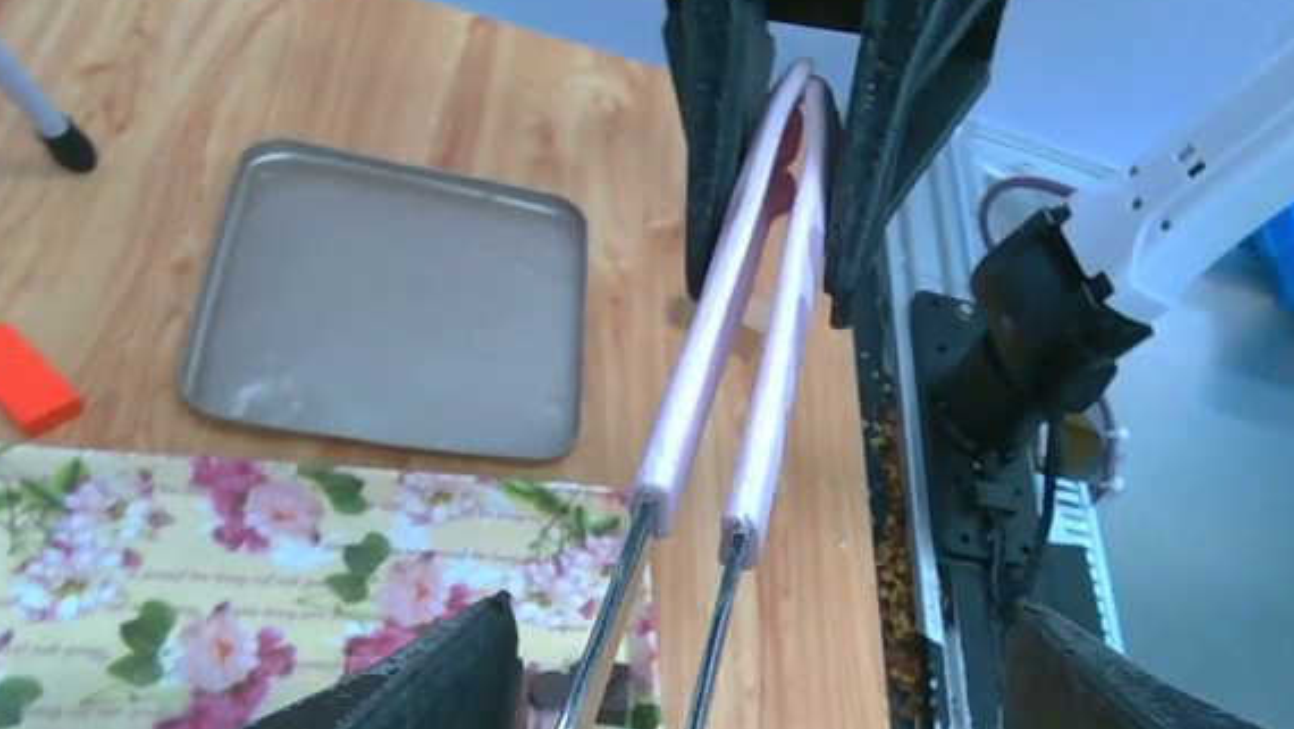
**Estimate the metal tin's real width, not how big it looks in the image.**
around 18.6 cm

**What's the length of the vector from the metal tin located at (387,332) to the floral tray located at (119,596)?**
around 17.9 cm

